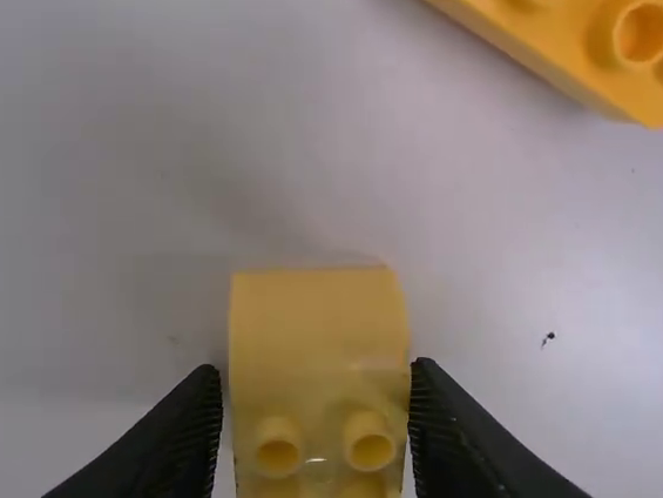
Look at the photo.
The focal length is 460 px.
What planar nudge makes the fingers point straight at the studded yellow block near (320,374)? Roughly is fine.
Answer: 1 millimetre to the right, 16 millimetres up.
